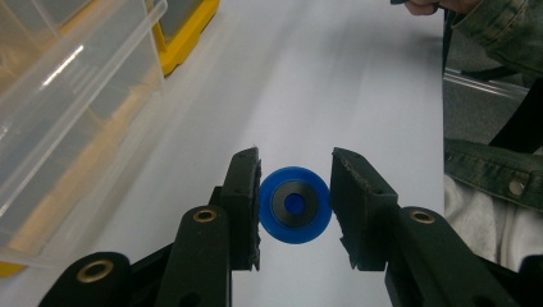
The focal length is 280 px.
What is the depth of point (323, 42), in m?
0.397
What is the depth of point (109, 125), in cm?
27.6
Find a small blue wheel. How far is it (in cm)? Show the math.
Location: (295, 195)
Opposite edges: (295, 166), (295, 243)
Span in the image = 243 - 166 = 77 px
Actual span ≈ 2.5 cm
Depth = focal length × actual span / span in the image = 280 × 2.5 / 77 = 9.1 cm
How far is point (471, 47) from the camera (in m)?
1.462
